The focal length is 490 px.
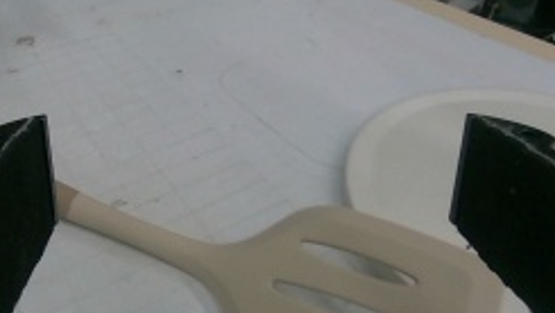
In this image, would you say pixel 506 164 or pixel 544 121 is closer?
pixel 506 164

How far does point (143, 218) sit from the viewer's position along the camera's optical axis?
0.257 metres

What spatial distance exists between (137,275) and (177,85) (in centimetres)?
17.3

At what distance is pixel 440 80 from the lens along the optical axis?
0.379 meters

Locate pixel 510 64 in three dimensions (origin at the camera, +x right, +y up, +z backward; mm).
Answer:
(176, 71, -403)

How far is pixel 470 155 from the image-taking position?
0.332ft

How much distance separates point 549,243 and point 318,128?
0.812ft

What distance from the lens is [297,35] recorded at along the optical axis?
0.434 meters

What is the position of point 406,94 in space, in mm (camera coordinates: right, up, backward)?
(90, 45, -364)

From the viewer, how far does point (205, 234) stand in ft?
0.825

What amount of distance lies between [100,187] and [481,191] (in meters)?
0.223

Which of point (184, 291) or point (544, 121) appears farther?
point (544, 121)

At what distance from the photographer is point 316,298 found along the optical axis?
8.96 inches

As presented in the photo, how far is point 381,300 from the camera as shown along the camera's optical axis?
0.187 metres

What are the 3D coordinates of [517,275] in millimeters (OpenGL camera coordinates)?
(39, -19, -90)

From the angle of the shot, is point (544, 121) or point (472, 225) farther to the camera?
point (544, 121)

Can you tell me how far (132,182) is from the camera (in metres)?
0.277

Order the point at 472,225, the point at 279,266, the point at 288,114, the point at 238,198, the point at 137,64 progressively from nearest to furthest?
the point at 472,225, the point at 279,266, the point at 238,198, the point at 288,114, the point at 137,64

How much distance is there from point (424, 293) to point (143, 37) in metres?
0.329

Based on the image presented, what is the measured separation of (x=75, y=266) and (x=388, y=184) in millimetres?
164

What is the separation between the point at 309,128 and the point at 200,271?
13.5cm

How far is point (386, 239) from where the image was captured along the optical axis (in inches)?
7.77

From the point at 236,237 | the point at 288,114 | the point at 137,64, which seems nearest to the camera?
the point at 236,237
